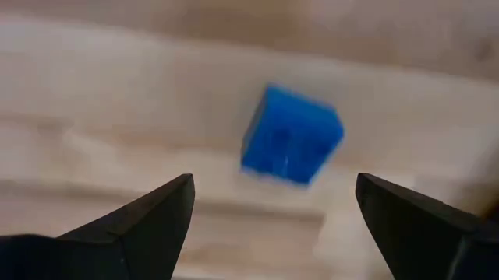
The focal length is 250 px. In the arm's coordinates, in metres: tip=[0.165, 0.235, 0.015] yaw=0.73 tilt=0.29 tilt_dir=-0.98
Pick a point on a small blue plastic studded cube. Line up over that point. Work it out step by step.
Small blue plastic studded cube: pixel (291, 135)
Where the gripper would land: (277, 148)
Offset right in the image ≈ 0.005 m
Offset up in the image ≈ 0.020 m
Image right, in the arm's axes = (cos(yaw), sin(yaw)) = (cos(0.73), sin(0.73)) = (0.745, 0.667)
Image up, in the arm's axes = (-sin(yaw), cos(yaw)) = (-0.667, 0.745)
Move = offset right * image right + offset up * image up = 0.005 * (0.745, 0.667) + 0.020 * (-0.667, 0.745) = (-0.010, 0.018) m
Target = tip + move = (0.165, 0.235) + (-0.010, 0.018) = (0.155, 0.253) m
Length of the move = sqrt((-0.010)^2 + 0.018^2) = 0.021 m
Lined up already (within 0.02 m)? 0.021 >= 0.02, so no
